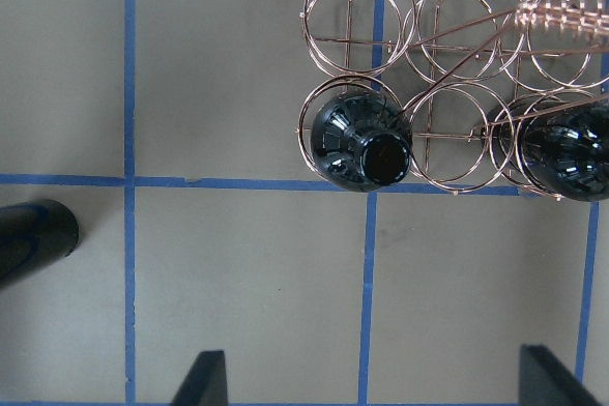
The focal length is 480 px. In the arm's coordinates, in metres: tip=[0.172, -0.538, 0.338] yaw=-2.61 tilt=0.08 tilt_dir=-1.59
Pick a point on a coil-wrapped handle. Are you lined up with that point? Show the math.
Coil-wrapped handle: pixel (590, 20)
Spot straight below the gripper: (333, 230)
Offset right in the image ≈ 0.080 m
Offset up in the image ≈ 0.114 m
Image right, in the arm's axes = (cos(yaw), sin(yaw)) = (cos(-2.61), sin(-2.61)) = (-0.862, -0.507)
Image up, in the arm's axes = (-sin(yaw), cos(yaw)) = (0.507, -0.862)
Move = offset right × image right + offset up × image up = 0.080 × (-0.862, -0.507) + 0.114 × (0.507, -0.862) = (-0.011, -0.139) m
Target = tip + move = (0.172, -0.538) + (-0.011, -0.139) = (0.161, -0.677) m
Distance to move = √((-0.011)² + (-0.139)²) = 0.139 m
Lined up (within 0.02 m)? 0.139 ≥ 0.02, so no
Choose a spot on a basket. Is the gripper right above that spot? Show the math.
Basket: pixel (456, 57)
Spot straight below the gripper: (333, 230)
Offset right in the image ≈ 0.126 m
Offset up in the image ≈ 0.173 m
Image right, in the arm's axes = (cos(yaw), sin(yaw)) = (cos(-2.61), sin(-2.61)) = (-0.862, -0.507)
Image up, in the arm's axes = (-sin(yaw), cos(yaw)) = (0.507, -0.862)
Move = offset right × image right + offset up × image up = 0.126 × (-0.862, -0.507) + 0.173 × (0.507, -0.862) = (-0.021, -0.213) m
Target = tip + move = (0.172, -0.538) + (-0.021, -0.213) = (0.151, -0.751) m
Distance to move = √((-0.021)² + (-0.213)²) = 0.214 m
Lined up (within 0.02 m)? 0.214 ≥ 0.02, so no
